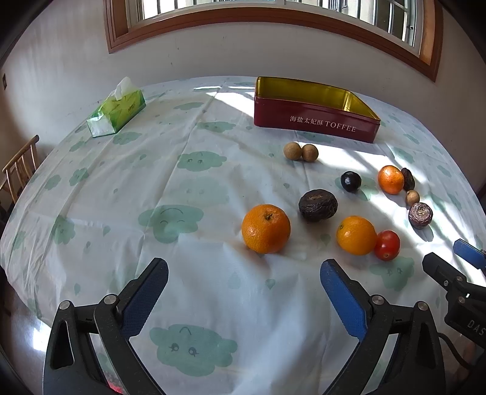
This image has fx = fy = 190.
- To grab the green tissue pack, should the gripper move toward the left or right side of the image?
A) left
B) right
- A) left
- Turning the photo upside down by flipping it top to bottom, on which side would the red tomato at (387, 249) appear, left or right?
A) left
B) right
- B) right
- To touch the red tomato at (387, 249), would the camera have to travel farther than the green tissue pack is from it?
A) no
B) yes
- A) no
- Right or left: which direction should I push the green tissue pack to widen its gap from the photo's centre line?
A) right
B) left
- B) left
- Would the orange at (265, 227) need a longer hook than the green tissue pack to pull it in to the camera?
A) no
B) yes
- A) no
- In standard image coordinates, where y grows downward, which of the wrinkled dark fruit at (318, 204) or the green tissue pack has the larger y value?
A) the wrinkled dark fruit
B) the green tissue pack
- A) the wrinkled dark fruit
